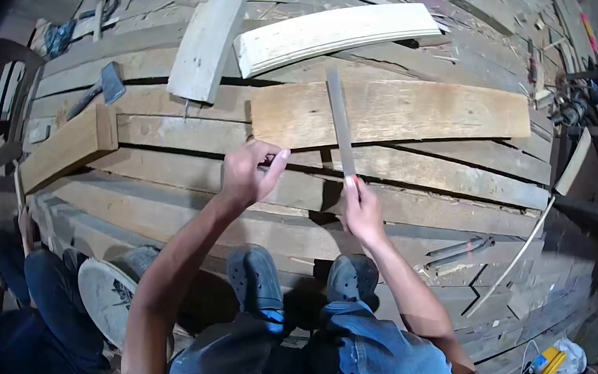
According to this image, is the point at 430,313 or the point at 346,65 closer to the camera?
the point at 430,313

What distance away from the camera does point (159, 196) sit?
0.479 m

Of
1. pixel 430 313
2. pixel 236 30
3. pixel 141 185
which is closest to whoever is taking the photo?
pixel 430 313

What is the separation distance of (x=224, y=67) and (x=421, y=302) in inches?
22.48

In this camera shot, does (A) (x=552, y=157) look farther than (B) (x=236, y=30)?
Yes

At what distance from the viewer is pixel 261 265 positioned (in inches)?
19.16

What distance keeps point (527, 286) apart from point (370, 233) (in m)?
1.052

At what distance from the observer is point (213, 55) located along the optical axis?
0.399m

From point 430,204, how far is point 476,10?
0.711 metres

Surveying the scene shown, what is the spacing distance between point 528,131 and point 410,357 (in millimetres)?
605

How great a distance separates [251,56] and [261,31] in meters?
0.066

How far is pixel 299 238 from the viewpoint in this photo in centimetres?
50.5

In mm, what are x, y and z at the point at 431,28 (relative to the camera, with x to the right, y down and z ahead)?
(305, -395, 426)

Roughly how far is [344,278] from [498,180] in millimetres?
482

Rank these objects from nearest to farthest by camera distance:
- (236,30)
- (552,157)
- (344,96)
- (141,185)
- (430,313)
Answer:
(430,313) < (344,96) < (236,30) < (141,185) < (552,157)

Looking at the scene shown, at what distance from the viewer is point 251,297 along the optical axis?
47.8 centimetres

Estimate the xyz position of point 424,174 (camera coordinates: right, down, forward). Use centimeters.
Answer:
(27.7, -2.9, 48.4)

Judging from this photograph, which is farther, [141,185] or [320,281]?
[320,281]

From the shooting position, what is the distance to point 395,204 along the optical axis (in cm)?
49.6

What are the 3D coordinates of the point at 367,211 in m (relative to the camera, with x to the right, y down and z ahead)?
(0.109, 0.039, 0.373)

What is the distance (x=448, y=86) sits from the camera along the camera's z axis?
38.8 cm

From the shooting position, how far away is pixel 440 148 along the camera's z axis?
47.0cm

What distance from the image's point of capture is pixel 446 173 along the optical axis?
18.97 inches
